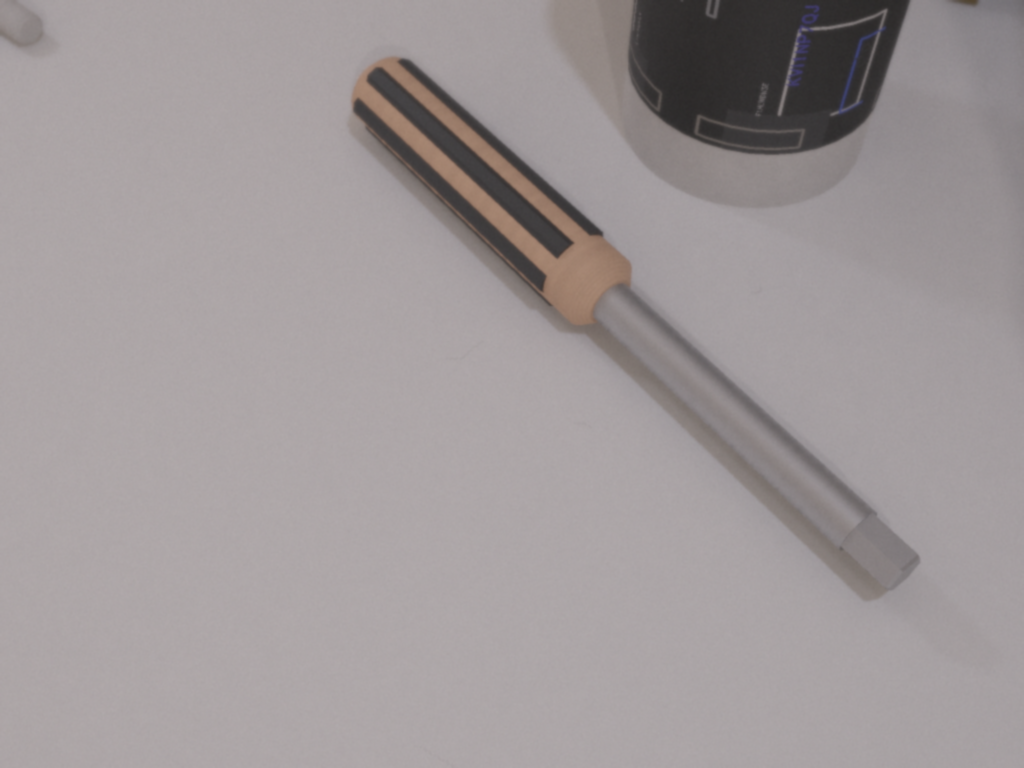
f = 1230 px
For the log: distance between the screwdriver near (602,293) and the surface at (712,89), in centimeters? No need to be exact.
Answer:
around 5 cm
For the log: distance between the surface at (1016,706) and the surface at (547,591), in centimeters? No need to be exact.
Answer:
around 8 cm
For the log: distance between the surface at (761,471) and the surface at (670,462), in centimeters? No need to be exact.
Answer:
around 2 cm
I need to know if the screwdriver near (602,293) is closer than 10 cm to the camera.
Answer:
no
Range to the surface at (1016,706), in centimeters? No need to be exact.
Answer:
around 19 cm
